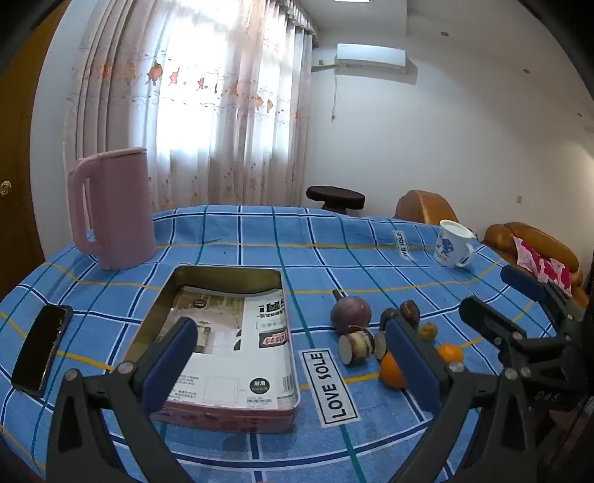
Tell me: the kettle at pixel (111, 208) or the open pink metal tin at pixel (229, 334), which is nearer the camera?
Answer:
Going with the open pink metal tin.
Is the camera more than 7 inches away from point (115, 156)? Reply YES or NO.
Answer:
YES
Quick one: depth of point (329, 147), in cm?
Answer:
I'd say 243.4 centimetres.
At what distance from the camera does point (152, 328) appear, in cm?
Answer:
Point (152, 328) sits about 20.6 centimetres away.
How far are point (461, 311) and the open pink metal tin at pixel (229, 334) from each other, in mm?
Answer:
roughly 235 millimetres
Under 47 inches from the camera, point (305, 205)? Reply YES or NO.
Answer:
NO
